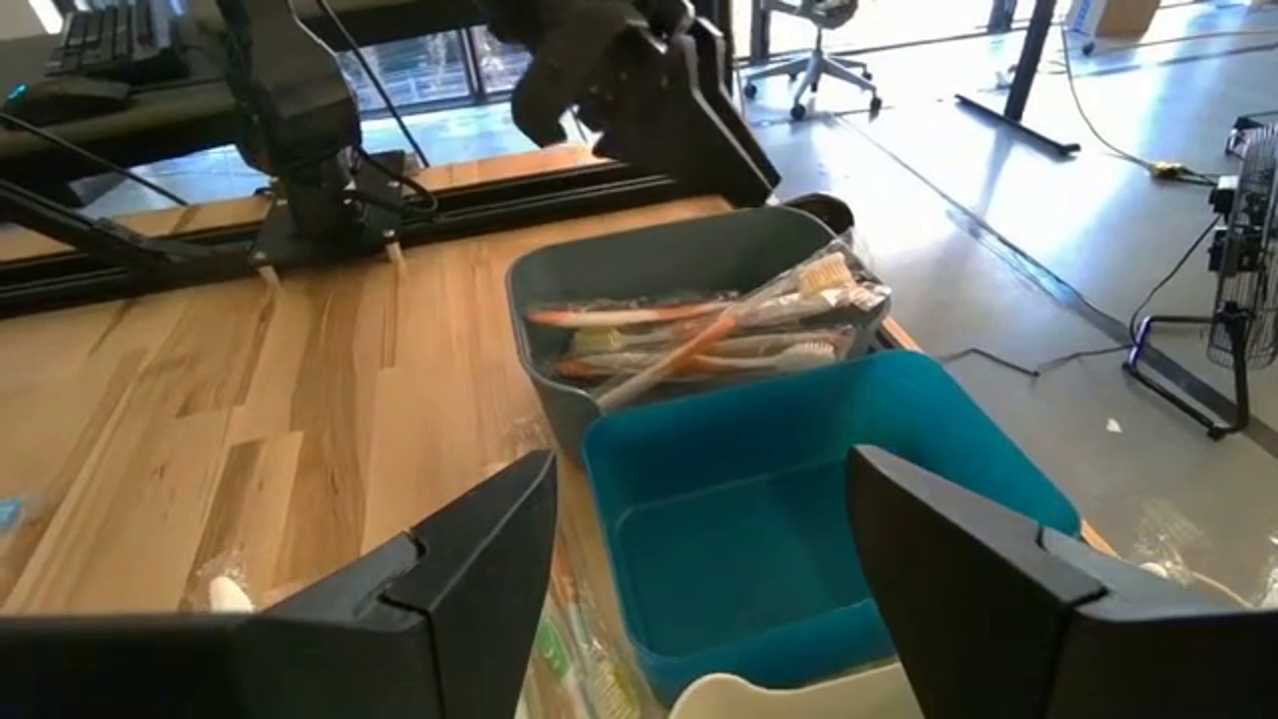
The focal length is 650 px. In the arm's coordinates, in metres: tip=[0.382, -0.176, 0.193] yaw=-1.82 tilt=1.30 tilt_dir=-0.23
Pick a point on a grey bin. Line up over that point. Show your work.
Grey bin: pixel (715, 252)
Spot straight below the gripper: below the image
Gap right in the image ~ 0.025 m
Gap up in the image ~ 0.320 m
Image right, in the arm's axes = (cos(yaw), sin(yaw)) = (cos(-1.82), sin(-1.82)) = (-0.247, -0.969)
Image up, in the arm's axes = (-sin(yaw), cos(yaw)) = (0.969, -0.247)
Move = gap right * image right + gap up * image up = 0.025 * (-0.247, -0.969) + 0.320 * (0.969, -0.247) = (0.304, -0.103) m
New position = tip + move = (0.382, -0.176) + (0.304, -0.103) = (0.686, -0.279) m
Distance to move = sqrt(0.304**2 + (-0.103)**2) = 0.321 m
Lined up before moving (within 0.02 m)? 0.321 >= 0.02, so no
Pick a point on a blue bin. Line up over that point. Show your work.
Blue bin: pixel (715, 462)
Spot straight below the gripper: below the image
Gap right in the image ~ 0.013 m
Gap up in the image ~ 0.169 m
Image right, in the arm's axes = (cos(yaw), sin(yaw)) = (cos(-1.82), sin(-1.82)) = (-0.247, -0.969)
Image up, in the arm's axes = (-sin(yaw), cos(yaw)) = (0.969, -0.247)
Move = gap right * image right + gap up * image up = 0.013 * (-0.247, -0.969) + 0.169 * (0.969, -0.247) = (0.161, -0.054) m
New position = tip + move = (0.382, -0.176) + (0.161, -0.054) = (0.543, -0.230) m
Distance to move = sqrt(0.161**2 + (-0.054)**2) = 0.170 m
Lined up before moving (within 0.02 m)? 0.170 >= 0.02, so no
